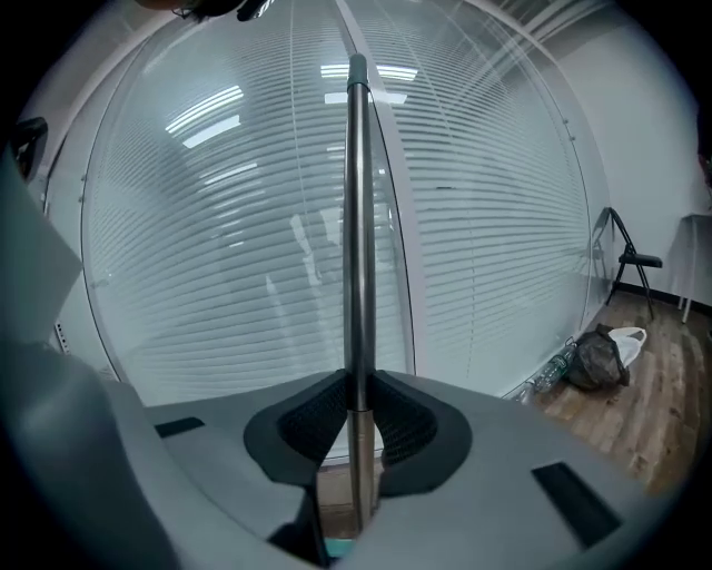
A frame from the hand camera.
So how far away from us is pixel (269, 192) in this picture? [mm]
Roughly 253 millimeters from the viewpoint.
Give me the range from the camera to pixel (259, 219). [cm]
26.2 centimeters, roughly.
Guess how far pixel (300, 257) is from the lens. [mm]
The camera is 292 millimeters from pixel (300, 257).
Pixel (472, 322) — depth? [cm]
Approximately 38.6 centimeters.
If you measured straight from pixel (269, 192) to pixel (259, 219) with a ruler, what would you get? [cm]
About 5.3 centimeters.
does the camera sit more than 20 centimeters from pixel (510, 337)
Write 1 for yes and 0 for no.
1
